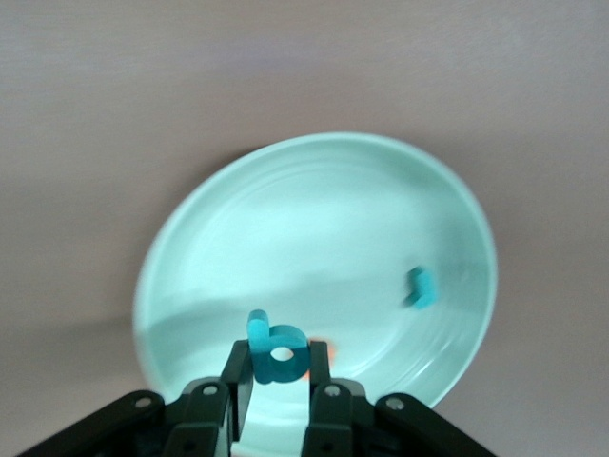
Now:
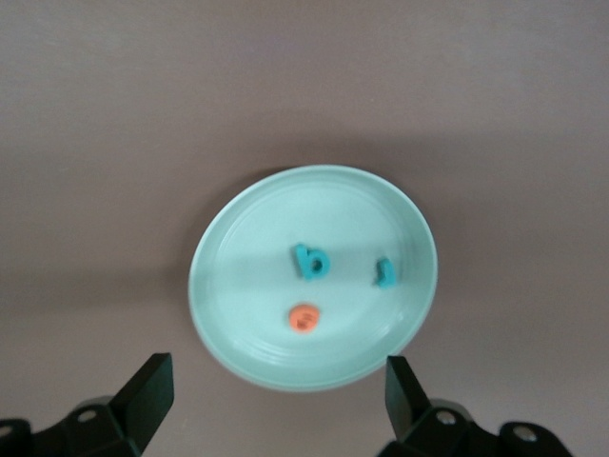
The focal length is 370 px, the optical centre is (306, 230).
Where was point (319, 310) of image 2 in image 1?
[333, 347]
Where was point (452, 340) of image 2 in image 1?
[509, 367]
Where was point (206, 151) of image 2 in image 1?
[149, 132]
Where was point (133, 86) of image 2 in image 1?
[22, 34]
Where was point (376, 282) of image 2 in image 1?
[408, 300]
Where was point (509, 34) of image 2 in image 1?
out of view
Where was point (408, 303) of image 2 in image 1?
[454, 326]
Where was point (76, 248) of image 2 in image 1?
out of view
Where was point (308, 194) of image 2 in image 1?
[305, 184]
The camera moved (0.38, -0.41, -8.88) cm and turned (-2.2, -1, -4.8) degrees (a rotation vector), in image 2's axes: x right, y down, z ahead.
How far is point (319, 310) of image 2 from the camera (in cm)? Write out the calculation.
In image 1: (333, 347)
Lens distortion: small
Without the rotation = (333, 347) rotated by (2.2, 1, 4.8) degrees = (330, 334)
Disparity in y = 334 - 310 = 24 px
Pixels from centre = 334 - 230 = 104 px
Depth = (focal length * move down - pixels from centre * move ahead) / disparity = (370 * (-0.41) - 104 * (-8.88)) / 24 = (-151.7 - (-923.52)) / 24 = 771.82 / 24 = 32.2 cm
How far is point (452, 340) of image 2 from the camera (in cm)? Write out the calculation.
In image 1: (509, 367)
Lens distortion: small
Without the rotation = (509, 367) rotated by (2.2, 1, 4.8) degrees = (503, 369)
Disparity in x = 503 - 452 = 51 px
Pixels from centre = 503 - 306 = 197 px
Depth = (focal length * move right - pixels from centre * move ahead) / disparity = (370 * 0.38 - 197 * (-8.88)) / 51 = (140.6 - (-1749.36)) / 51 = 1889.96 / 51 = 37.1 cm
